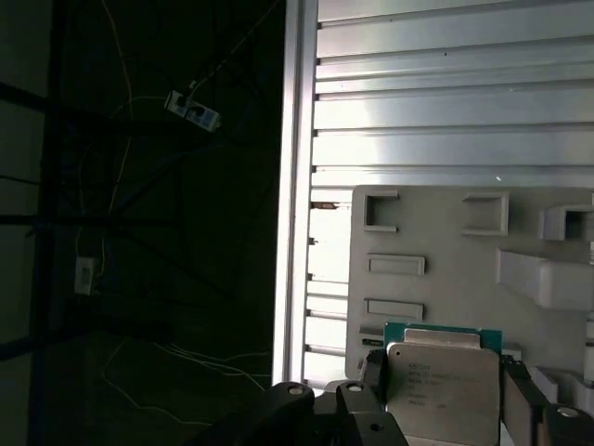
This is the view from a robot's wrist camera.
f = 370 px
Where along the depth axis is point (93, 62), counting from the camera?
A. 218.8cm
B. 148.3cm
B
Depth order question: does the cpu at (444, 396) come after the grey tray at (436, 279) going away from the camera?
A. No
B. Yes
A
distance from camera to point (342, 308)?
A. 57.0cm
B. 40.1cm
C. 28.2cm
B
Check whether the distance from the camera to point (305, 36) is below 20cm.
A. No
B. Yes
A
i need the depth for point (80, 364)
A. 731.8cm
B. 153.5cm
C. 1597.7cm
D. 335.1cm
B
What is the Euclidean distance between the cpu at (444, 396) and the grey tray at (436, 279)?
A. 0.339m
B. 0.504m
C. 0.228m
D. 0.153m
C
